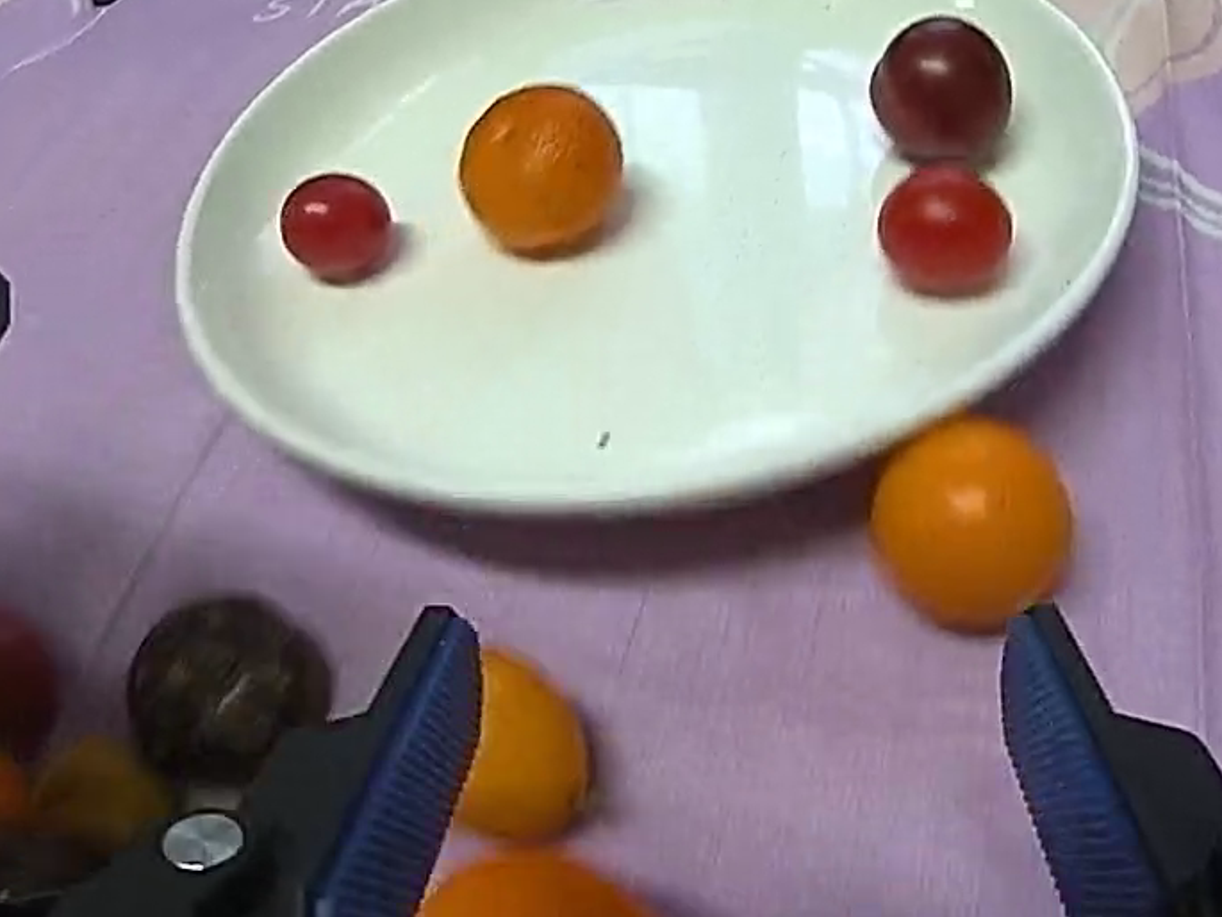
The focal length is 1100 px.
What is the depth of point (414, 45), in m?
0.349
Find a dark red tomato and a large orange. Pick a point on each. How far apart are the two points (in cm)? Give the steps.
Dark red tomato: at (941, 223), depth ≈ 25.1 cm
Large orange: at (971, 521), depth ≈ 19.3 cm
Difference across the image ≈ 6.0 cm
Depth difference = 25.1 − 19.3 = 5.8 cm
Straight-line distance = √(difference across the image² + depth difference²) = √(6.0² + 5.8²) = 8.3 cm
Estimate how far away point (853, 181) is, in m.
0.300
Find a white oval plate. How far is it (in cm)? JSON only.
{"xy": [734, 345], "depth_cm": 26.1}
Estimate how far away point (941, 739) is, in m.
0.193
